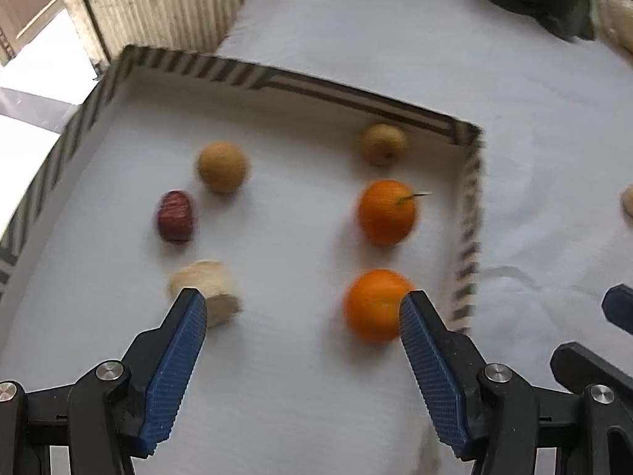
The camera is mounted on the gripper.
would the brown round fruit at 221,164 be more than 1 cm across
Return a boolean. true
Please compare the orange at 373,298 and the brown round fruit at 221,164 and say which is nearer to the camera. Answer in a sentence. I'd say the orange.
